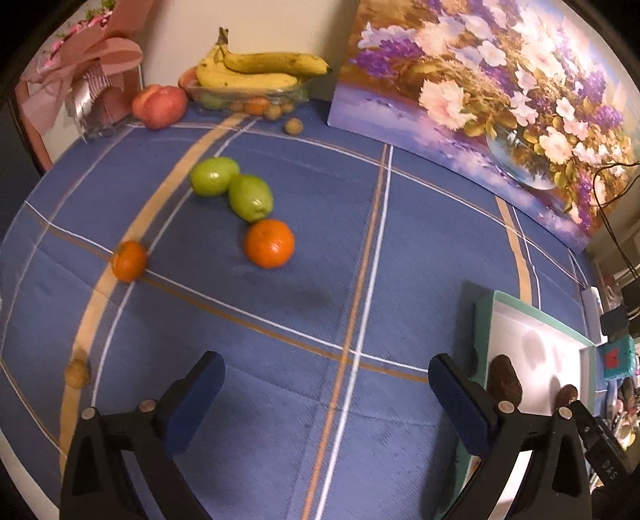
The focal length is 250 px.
The depth of the bench at x=360, y=240 is 22.4 cm.
Between the spot at x=509, y=291 and the spot at x=112, y=255, the one closer to the camera is the spot at x=112, y=255.
Looking through the camera, the red fruit at x=159, y=106 is about 23.3 cm away.
The bench at x=360, y=240 and the flower painting at x=500, y=104 are 30.2 cm apart.
